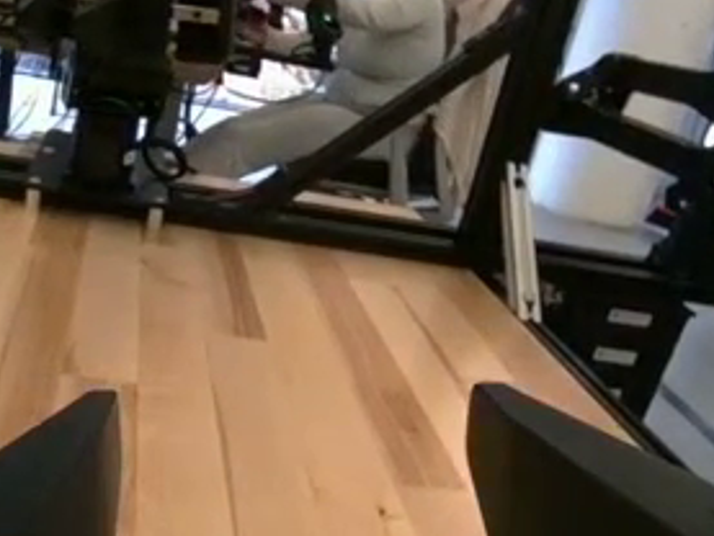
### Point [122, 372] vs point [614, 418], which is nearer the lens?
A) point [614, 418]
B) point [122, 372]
B

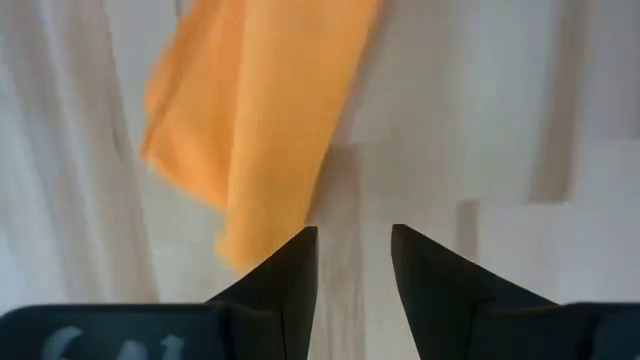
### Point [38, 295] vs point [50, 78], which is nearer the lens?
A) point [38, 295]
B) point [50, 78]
B

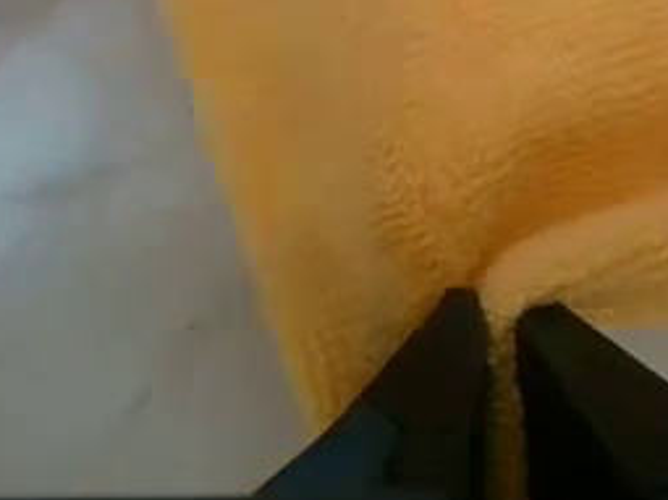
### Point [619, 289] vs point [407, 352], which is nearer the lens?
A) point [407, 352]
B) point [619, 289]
A

